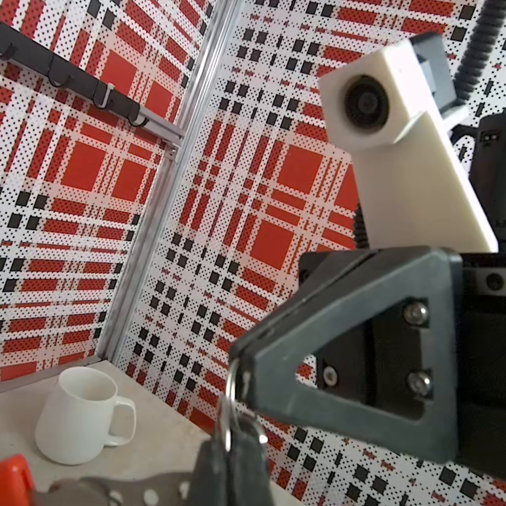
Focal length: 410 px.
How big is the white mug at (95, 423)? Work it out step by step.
Physical span ≈ 13.4 cm
Endpoints: (46, 402), (131, 439)
Apparent span = sqrt((131 - 46)^2 + (439 - 402)^2) = 93 px
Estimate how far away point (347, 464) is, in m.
0.682
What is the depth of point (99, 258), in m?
0.785
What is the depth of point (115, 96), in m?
0.615
